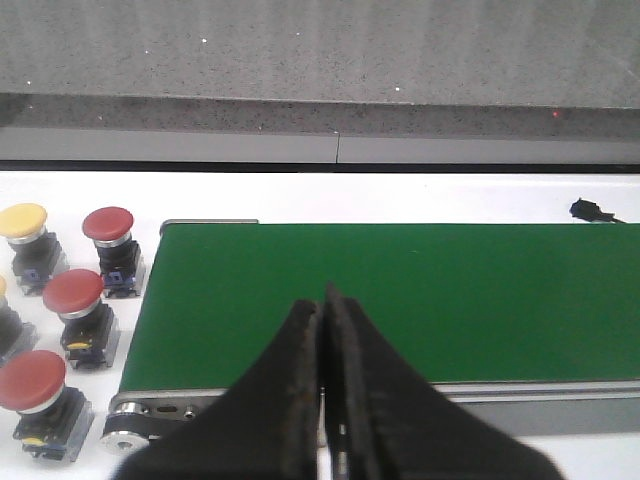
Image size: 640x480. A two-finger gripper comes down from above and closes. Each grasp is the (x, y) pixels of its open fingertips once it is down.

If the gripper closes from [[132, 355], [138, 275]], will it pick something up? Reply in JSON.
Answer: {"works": false, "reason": "misses"}

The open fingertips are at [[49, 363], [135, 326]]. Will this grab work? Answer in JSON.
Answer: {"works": false, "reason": "slips"}

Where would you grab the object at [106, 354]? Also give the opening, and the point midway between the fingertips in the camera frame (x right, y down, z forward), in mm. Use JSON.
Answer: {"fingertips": [[38, 335], [126, 299]], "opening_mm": 61, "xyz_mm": [-173, 72, 361]}

